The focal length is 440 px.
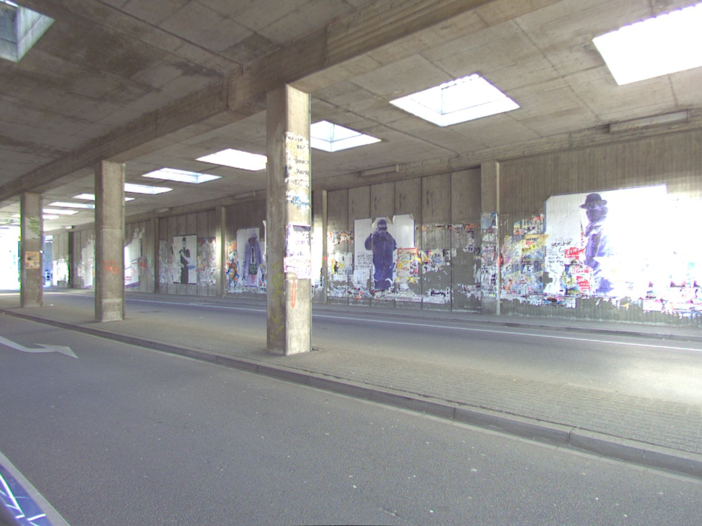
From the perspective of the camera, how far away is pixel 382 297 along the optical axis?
1579cm

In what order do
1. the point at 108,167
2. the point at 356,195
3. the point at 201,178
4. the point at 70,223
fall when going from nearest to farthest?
1. the point at 108,167
2. the point at 356,195
3. the point at 201,178
4. the point at 70,223

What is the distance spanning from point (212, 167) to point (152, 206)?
1115cm

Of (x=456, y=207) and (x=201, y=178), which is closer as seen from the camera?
(x=456, y=207)

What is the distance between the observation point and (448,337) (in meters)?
9.41

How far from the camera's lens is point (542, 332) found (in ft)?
33.8

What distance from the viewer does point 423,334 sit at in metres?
9.61

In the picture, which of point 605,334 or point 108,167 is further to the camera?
point 108,167

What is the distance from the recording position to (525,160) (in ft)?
41.2

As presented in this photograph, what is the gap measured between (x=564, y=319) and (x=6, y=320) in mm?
16242

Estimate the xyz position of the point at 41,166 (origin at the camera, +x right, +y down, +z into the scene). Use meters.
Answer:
(-10.11, -3.08, 14.23)

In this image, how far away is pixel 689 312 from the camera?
1015 centimetres

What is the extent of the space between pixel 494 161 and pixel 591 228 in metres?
3.23

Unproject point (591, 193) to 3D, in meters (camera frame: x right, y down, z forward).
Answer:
(6.28, -1.75, 11.46)

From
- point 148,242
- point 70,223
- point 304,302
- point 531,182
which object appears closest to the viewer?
point 304,302

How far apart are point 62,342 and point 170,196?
1295 cm

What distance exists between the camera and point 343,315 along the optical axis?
14.6 metres

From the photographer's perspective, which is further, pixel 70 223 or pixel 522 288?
pixel 70 223

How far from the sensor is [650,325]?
10.4 metres

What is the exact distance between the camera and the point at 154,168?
48.3 feet

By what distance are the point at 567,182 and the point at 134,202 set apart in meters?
19.9

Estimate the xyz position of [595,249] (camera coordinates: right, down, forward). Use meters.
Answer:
(6.34, -0.35, 11.42)

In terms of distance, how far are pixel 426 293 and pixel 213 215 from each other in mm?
13251
